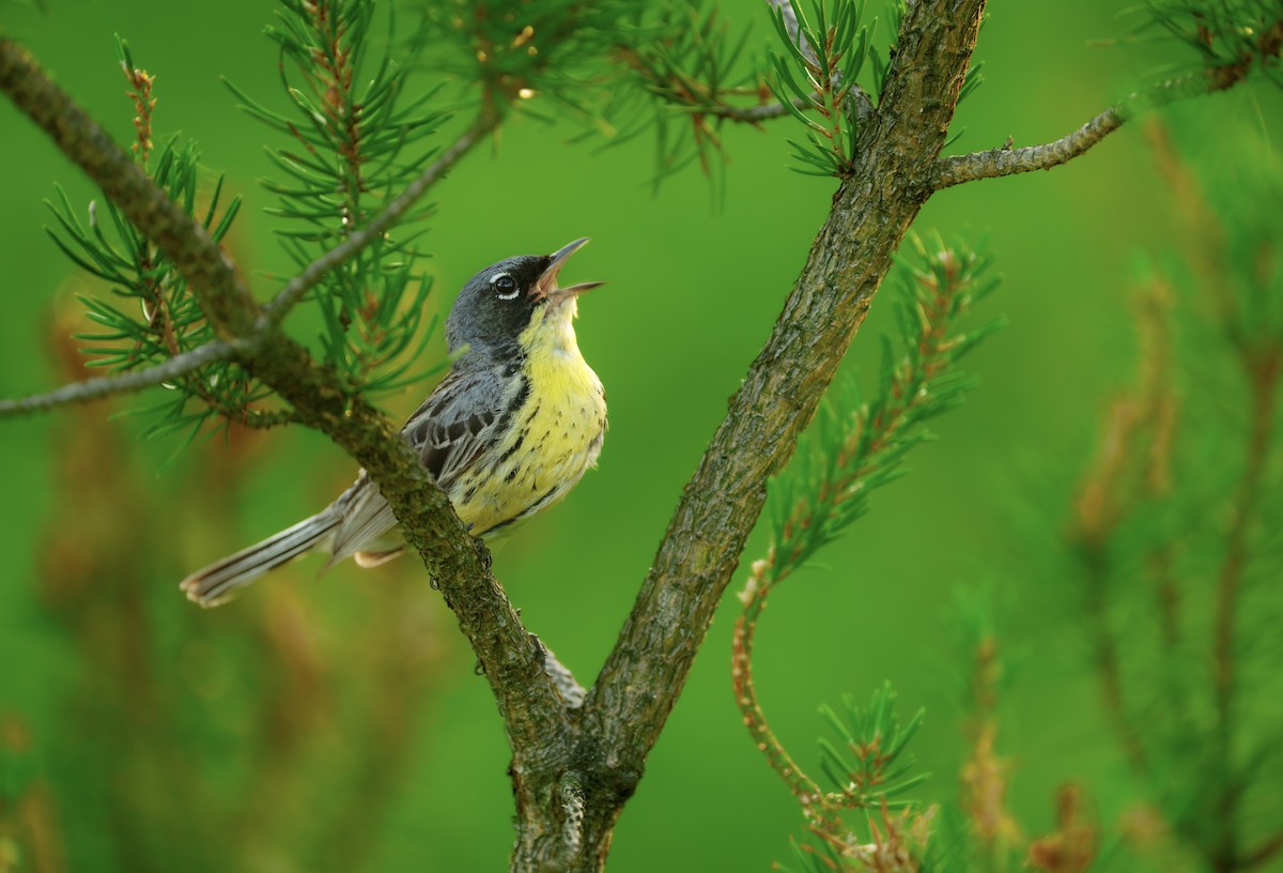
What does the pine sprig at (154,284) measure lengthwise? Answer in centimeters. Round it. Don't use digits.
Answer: eleven centimetres
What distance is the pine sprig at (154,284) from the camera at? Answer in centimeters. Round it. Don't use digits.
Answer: forty-eight centimetres
